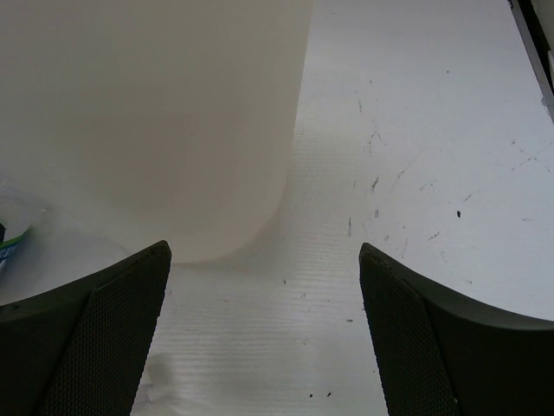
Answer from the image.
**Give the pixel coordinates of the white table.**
(415, 156)

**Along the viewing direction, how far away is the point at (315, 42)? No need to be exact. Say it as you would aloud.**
Thirty-four centimetres.

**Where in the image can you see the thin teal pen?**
Thin teal pen not found.

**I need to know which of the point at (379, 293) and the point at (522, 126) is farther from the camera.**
The point at (522, 126).

